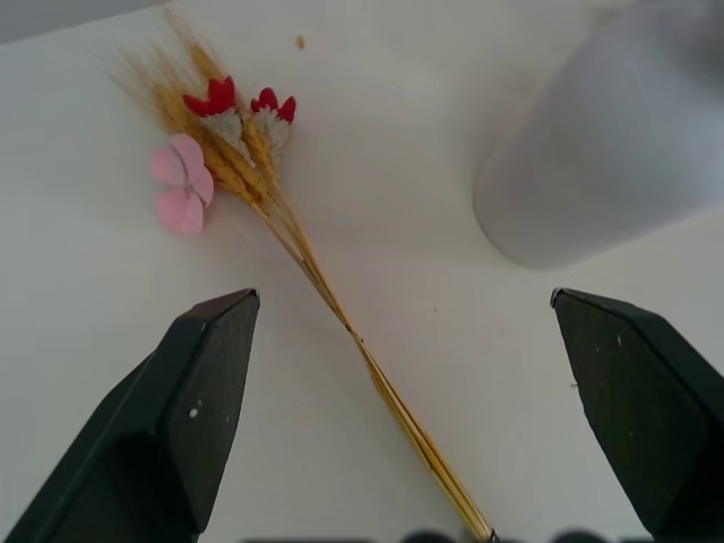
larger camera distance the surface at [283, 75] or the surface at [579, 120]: the surface at [283, 75]
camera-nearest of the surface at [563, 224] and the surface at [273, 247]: the surface at [563, 224]
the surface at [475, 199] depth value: 10 inches
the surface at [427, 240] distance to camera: 10 inches
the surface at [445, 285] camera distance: 9 inches
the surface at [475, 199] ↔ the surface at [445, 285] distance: 2 inches
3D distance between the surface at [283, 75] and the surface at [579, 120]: 7 inches
